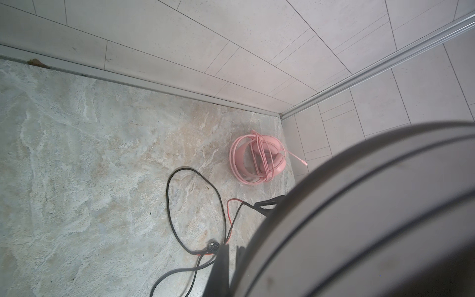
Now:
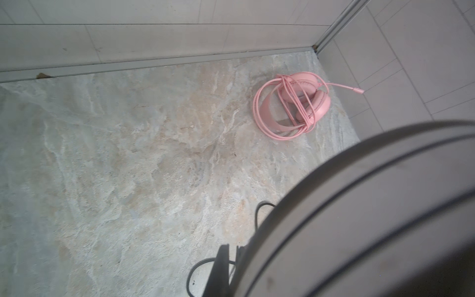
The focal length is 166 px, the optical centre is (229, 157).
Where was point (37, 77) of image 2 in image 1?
[31, 62]
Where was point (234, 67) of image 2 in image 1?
[222, 112]
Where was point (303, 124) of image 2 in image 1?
[264, 175]
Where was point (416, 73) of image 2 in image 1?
hidden
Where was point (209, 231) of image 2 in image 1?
[171, 256]
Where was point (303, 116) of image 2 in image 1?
[265, 169]
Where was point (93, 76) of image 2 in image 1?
[94, 81]
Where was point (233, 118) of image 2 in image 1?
[213, 156]
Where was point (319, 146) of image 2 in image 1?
[271, 194]
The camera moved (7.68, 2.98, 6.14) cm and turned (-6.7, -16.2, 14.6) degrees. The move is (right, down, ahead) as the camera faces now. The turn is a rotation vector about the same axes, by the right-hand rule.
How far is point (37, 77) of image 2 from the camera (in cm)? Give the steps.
Match in image 1: (31, 62)
Lens distortion: small, but non-square pixels can throw off triangulation
Depth ≈ 34.2 cm
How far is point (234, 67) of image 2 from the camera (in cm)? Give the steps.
Match in image 1: (222, 112)
Lens distortion: small, but non-square pixels can throw off triangulation
Depth ≈ 51.7 cm
